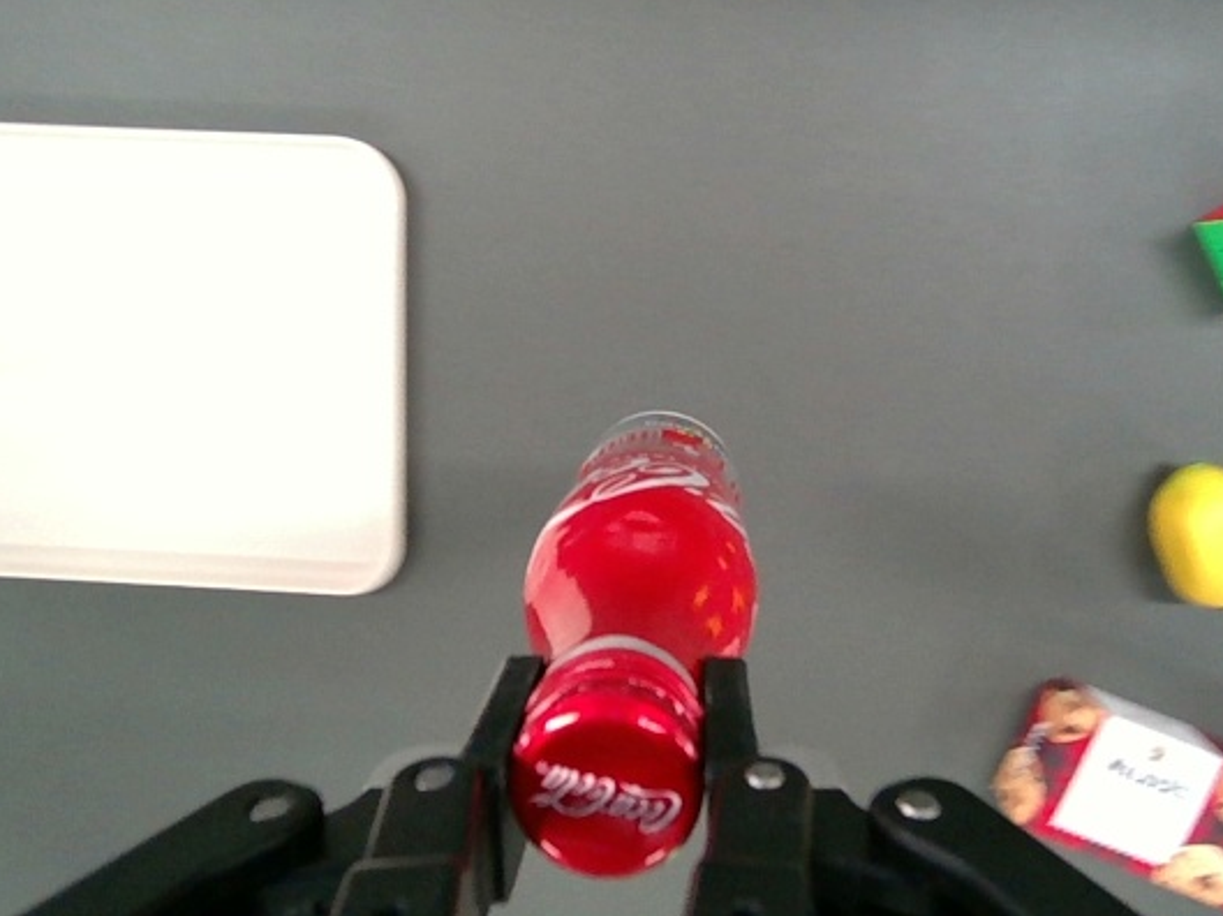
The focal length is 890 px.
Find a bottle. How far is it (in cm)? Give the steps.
Pixel: (636, 586)
Endpoints: (530, 639), (742, 650)
Size in pixels = sqrt((742 - 530)^2 + (650 - 639)^2) = 212 px
Actual size ≈ 4.4 cm
Depth = focal length * actual size / size in pixels = 890 * 4.4 / 212 = 18.5 cm
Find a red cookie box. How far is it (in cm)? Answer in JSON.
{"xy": [1189, 794], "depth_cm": 51.0}
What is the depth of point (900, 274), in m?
0.515
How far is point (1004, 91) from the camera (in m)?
0.501
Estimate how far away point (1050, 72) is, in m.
0.500
